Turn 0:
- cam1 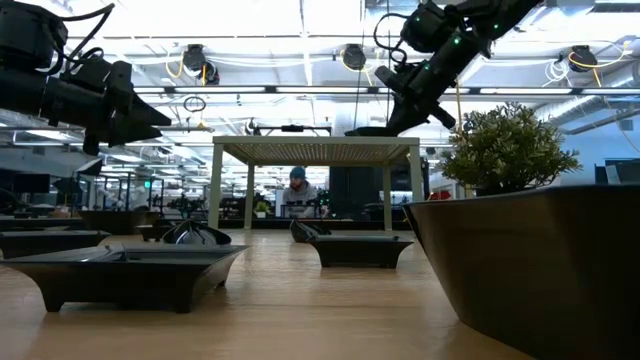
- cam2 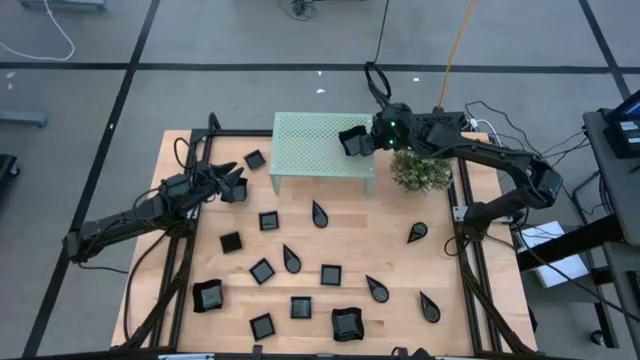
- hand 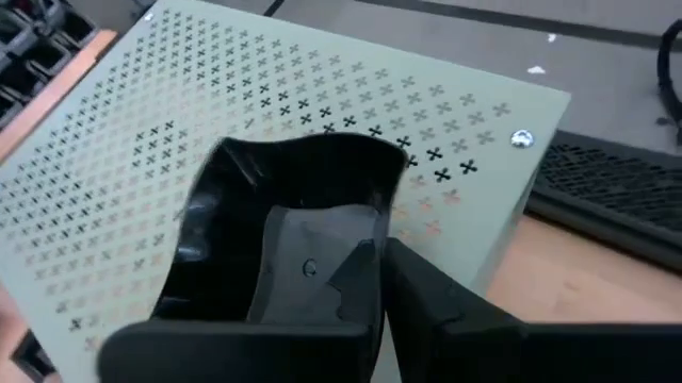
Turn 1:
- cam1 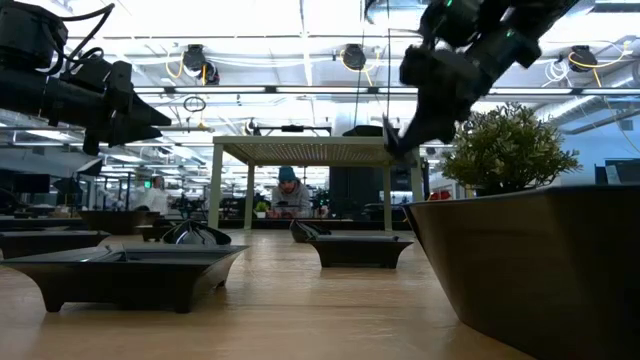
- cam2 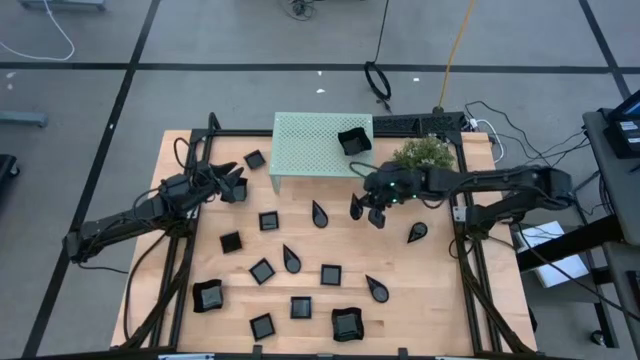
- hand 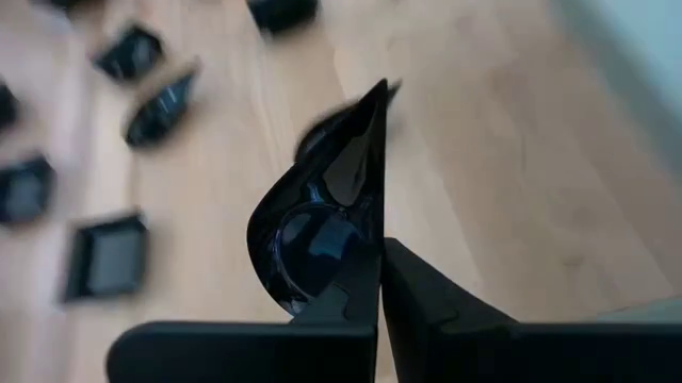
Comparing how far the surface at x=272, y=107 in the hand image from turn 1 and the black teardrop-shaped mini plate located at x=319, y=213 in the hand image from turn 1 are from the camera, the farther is the surface at x=272, y=107 in the hand image from turn 1.
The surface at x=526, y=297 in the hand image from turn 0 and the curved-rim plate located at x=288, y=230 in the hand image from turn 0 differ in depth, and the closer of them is the curved-rim plate located at x=288, y=230 in the hand image from turn 0.
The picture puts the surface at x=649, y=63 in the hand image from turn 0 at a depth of 115.3 cm.
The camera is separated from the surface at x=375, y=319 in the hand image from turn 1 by 6.0 cm.
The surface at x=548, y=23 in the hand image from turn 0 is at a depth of 135.7 cm.
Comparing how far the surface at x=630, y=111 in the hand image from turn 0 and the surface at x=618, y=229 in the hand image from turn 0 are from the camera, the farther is the surface at x=630, y=111 in the hand image from turn 0.
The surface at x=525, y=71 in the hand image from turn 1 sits 25.8 cm from the camera.
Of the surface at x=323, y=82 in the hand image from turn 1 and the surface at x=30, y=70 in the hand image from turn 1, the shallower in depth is the surface at x=323, y=82 in the hand image from turn 1.
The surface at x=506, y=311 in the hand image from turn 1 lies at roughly 19.7 cm from the camera.
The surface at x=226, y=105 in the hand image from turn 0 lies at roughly 20.5 cm from the camera.
